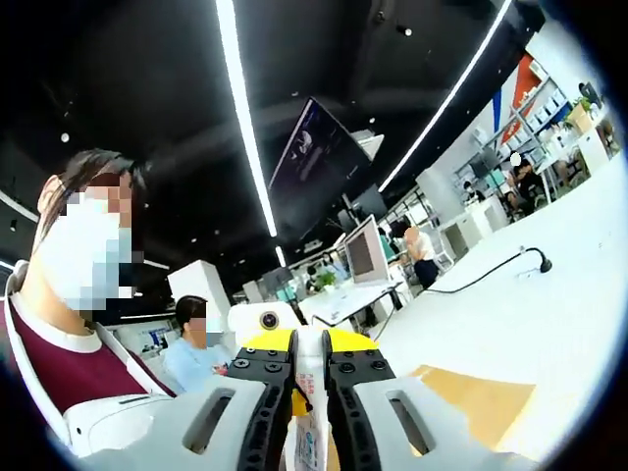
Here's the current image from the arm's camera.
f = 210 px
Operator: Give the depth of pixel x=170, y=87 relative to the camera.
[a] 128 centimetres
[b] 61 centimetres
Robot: [a]
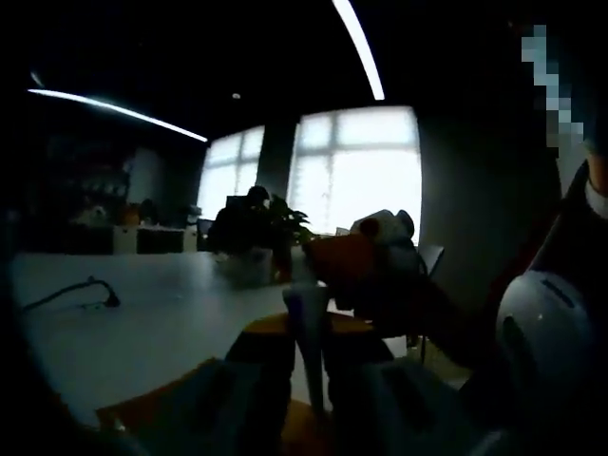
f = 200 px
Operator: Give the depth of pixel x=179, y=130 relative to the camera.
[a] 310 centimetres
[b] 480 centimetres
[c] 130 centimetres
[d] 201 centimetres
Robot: [a]
